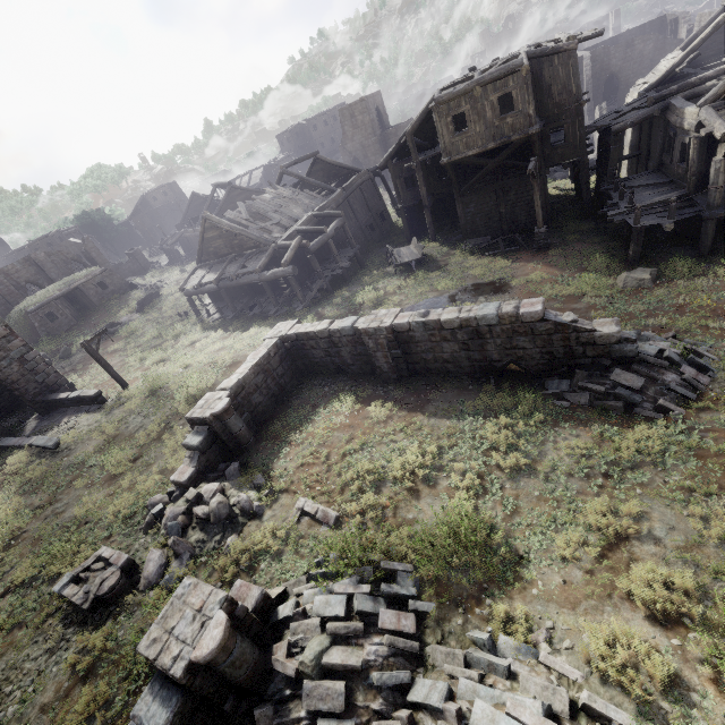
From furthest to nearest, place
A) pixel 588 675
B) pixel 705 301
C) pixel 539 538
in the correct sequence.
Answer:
pixel 705 301 > pixel 539 538 > pixel 588 675

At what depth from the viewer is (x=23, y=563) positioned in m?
11.3

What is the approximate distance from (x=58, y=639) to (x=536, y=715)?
10.5m

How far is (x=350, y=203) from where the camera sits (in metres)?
29.9

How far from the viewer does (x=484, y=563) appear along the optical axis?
740 centimetres

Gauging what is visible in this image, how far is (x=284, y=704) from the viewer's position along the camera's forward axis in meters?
6.30

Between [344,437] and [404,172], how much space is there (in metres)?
22.1

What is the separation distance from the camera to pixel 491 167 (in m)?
21.3

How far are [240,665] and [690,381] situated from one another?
1223cm

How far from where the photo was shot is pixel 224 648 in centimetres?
616

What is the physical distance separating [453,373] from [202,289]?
819 inches

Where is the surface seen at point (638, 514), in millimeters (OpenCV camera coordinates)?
(5520, 3049, 7254)

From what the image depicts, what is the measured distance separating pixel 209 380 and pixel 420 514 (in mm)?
12211

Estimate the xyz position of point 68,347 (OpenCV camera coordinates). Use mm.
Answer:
(-23467, -1221, 28938)

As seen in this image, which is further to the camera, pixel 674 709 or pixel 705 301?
pixel 705 301

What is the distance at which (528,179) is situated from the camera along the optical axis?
72.1ft

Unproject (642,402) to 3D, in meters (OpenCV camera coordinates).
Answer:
(7.40, 1.06, 9.57)

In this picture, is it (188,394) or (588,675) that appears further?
(188,394)

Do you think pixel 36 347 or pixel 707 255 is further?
pixel 36 347

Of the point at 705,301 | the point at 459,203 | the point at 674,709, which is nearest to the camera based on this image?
the point at 674,709

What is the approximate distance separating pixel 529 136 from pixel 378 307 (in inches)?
470

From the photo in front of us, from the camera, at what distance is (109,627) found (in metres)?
8.64

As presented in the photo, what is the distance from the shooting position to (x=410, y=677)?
611cm
